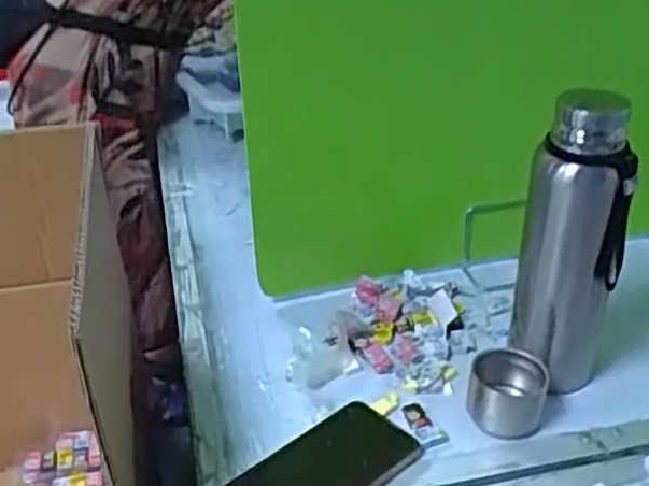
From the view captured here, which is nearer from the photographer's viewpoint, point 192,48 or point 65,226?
point 65,226

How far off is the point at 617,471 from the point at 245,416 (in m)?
0.31

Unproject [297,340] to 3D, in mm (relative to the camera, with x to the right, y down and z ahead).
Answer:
(-25, 90, 723)

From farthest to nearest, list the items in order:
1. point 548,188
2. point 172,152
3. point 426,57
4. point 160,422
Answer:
point 160,422, point 172,152, point 426,57, point 548,188

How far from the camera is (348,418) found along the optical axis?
661 millimetres

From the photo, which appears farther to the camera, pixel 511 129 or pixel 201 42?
pixel 201 42

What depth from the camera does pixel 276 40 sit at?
55.9 cm

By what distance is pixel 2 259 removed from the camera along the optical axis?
751 mm

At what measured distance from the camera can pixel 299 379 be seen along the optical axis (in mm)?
706

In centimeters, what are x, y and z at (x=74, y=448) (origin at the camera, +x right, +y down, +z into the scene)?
(-27.6, 22.8, 86.1)

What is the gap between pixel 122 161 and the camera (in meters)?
1.12

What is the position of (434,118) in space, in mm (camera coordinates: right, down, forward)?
(107, -121, 762)

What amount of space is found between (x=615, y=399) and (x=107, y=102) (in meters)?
0.75

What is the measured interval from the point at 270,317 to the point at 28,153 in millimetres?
277

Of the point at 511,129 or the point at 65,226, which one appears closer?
the point at 65,226

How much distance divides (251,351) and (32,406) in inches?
12.87

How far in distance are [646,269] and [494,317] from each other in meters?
0.19

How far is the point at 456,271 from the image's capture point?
85.3 cm

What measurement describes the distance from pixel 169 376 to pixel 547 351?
978 mm

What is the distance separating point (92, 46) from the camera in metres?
1.02

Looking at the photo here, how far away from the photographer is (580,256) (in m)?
0.63

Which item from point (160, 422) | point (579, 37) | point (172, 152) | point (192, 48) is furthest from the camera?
point (160, 422)

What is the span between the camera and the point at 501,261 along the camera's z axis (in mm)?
858
